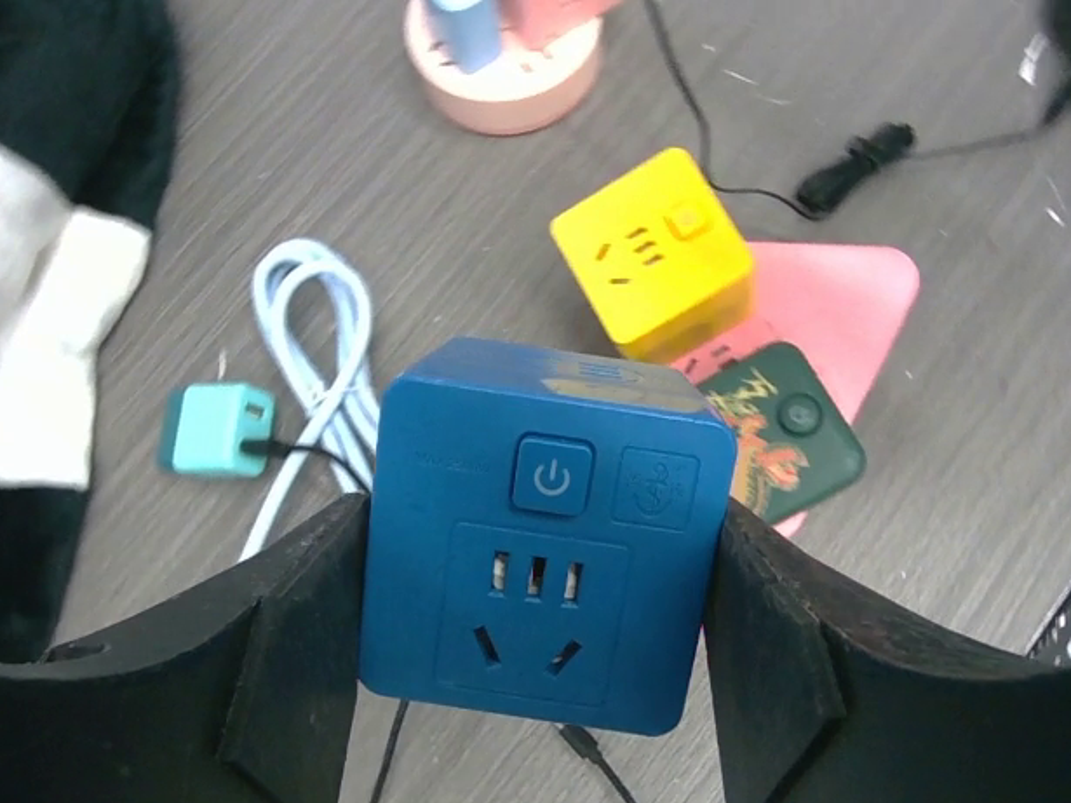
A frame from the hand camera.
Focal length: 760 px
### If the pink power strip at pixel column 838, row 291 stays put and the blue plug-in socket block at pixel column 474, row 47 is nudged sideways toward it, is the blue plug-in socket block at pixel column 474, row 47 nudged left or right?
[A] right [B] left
A

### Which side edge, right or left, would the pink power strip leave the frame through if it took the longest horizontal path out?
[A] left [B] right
A

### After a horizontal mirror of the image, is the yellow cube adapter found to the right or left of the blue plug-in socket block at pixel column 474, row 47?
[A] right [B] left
B

